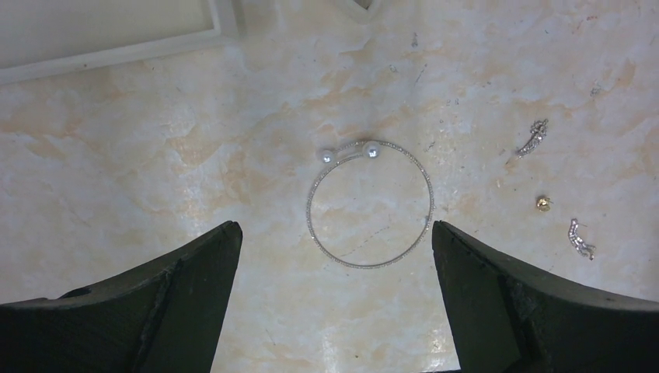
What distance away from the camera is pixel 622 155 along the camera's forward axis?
28.5 centimetres

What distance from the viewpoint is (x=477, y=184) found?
286 millimetres

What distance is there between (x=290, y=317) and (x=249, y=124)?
7.01 inches

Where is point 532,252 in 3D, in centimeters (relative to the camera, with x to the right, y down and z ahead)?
(18.2, 6.1, 30.6)

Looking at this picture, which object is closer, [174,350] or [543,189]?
[174,350]

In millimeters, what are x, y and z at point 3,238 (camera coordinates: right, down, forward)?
(-275, 43, 276)

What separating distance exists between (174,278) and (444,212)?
0.244 meters

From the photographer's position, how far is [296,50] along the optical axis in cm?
25.0

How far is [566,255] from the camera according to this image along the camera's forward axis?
1.012ft

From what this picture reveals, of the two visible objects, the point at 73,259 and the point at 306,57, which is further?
the point at 73,259

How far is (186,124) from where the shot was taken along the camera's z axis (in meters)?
0.260

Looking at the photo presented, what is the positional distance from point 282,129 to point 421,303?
0.667 ft

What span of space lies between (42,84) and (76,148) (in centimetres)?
5.0

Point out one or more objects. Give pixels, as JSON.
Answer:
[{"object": "hoop", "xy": [370, 266]}]

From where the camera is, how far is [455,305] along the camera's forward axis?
120 millimetres

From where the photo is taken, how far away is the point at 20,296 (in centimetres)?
29.0

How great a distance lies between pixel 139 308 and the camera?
0.242 feet

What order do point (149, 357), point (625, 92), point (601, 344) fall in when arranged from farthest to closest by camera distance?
point (625, 92) → point (149, 357) → point (601, 344)
